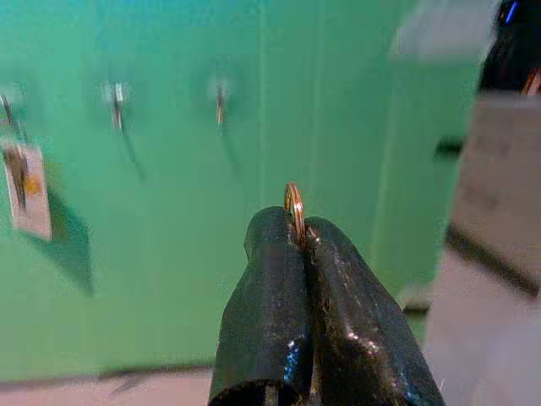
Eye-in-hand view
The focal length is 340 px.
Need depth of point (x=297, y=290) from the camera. 63 mm.
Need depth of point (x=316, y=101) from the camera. 302 mm.
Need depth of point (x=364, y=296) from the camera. 62 mm.
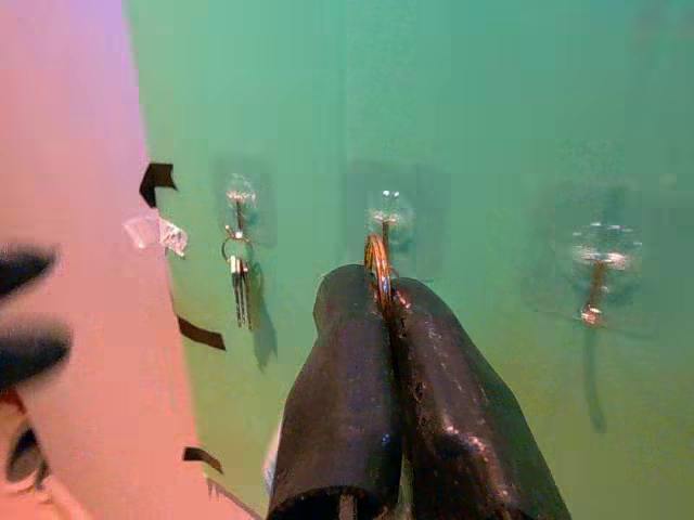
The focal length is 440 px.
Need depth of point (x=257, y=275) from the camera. 300 mm.
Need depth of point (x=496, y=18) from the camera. 165 mm.
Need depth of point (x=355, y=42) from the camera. 203 mm.
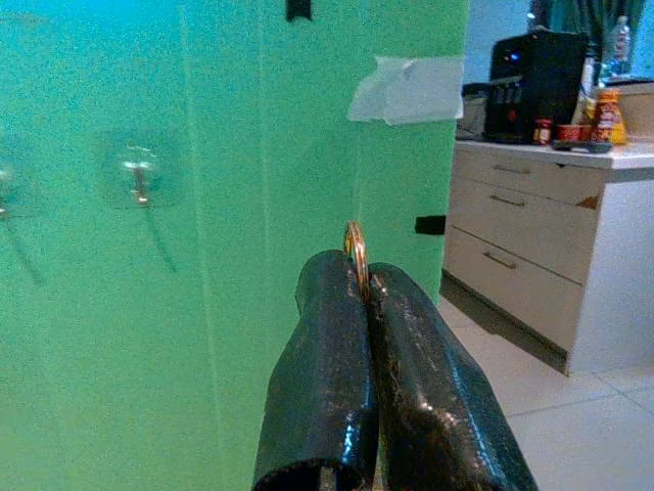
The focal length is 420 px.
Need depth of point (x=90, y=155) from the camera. 281 mm.
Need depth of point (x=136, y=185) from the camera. 291 mm.
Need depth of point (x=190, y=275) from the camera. 315 mm.
